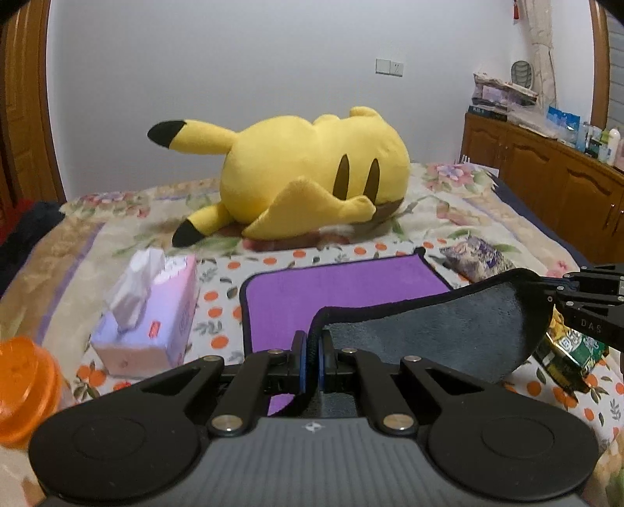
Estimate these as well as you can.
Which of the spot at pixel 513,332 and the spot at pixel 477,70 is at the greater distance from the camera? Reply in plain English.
The spot at pixel 477,70, by depth.

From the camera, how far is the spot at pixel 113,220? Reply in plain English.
57.5 centimeters from the camera.

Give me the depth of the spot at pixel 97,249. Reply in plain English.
Estimated at 47.6 centimeters.

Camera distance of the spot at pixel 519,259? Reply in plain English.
Maybe 50.3 centimeters.

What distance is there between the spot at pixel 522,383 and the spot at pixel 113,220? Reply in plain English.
Close to 83.8 centimeters.

